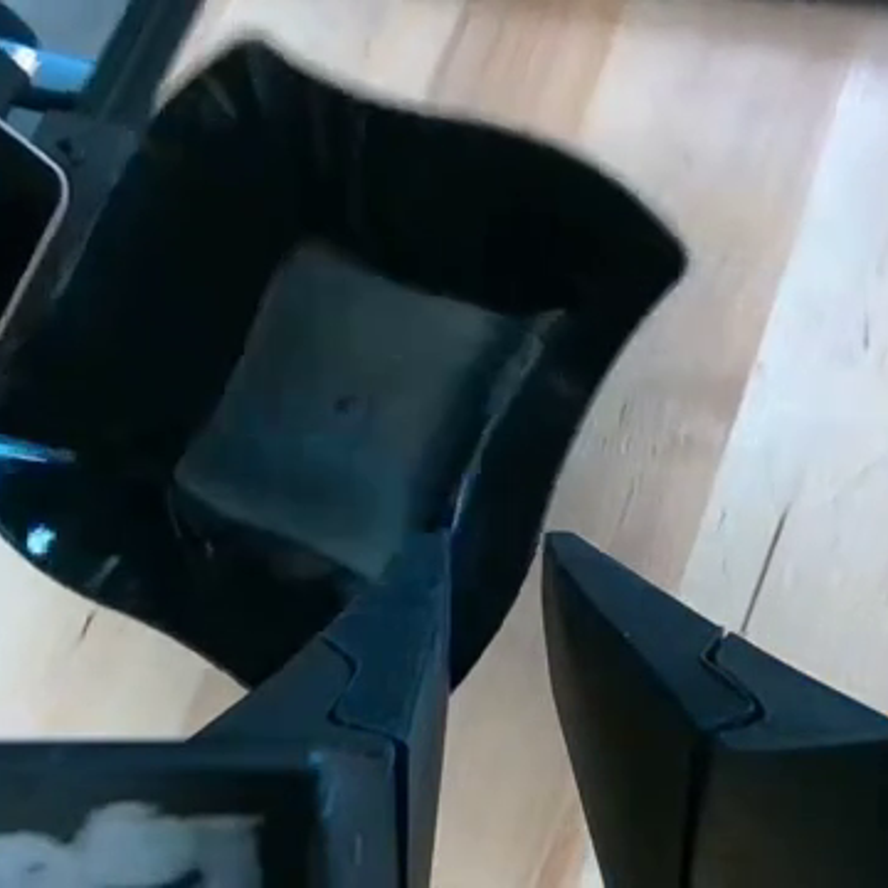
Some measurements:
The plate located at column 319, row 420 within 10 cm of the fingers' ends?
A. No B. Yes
B.

